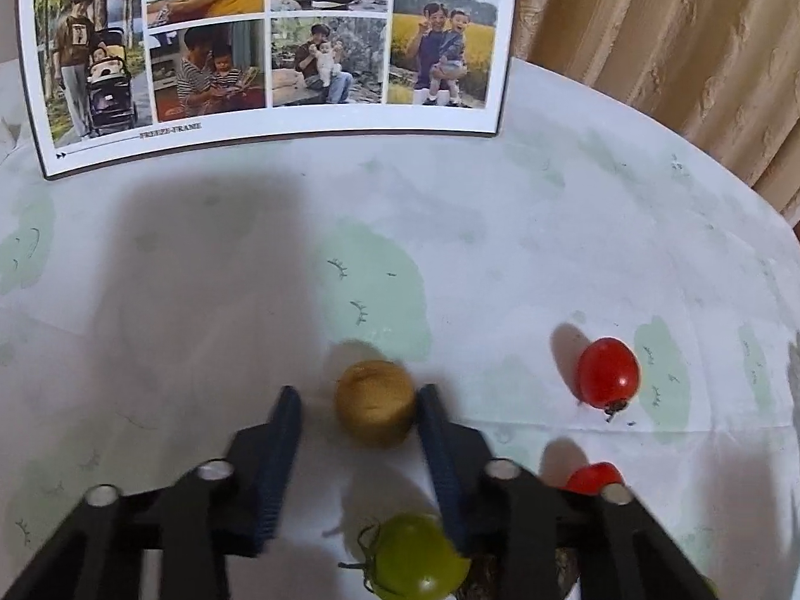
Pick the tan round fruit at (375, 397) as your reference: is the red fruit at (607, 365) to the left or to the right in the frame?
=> right
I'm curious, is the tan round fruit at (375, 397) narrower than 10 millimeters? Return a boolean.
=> false
